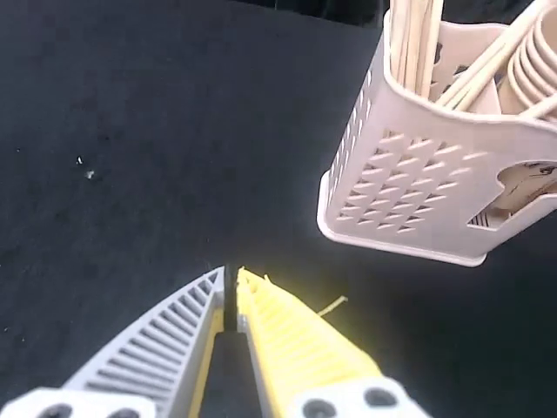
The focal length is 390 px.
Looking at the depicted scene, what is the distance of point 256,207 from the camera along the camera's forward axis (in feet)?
1.087

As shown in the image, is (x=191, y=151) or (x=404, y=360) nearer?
(x=404, y=360)

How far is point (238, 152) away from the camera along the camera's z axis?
0.355 meters

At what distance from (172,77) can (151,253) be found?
0.183 m

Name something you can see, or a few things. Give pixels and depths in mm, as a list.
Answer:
- basket (436,184): 253 mm

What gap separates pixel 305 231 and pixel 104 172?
0.178 metres

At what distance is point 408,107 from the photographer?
0.207 meters

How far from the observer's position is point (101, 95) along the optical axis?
370 millimetres

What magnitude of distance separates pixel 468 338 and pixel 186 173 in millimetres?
261

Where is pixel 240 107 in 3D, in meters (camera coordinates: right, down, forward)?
(-0.035, -0.098, 0.379)

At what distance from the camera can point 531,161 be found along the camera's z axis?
0.225m

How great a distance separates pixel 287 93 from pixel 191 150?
0.377 feet

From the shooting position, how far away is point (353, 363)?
85mm

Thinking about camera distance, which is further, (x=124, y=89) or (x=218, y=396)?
(x=124, y=89)

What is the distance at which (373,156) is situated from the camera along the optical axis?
9.54 inches

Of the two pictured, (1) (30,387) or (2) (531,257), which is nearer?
(1) (30,387)

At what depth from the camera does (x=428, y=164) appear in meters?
0.240

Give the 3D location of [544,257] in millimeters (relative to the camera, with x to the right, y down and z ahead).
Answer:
(225, 41, 333)
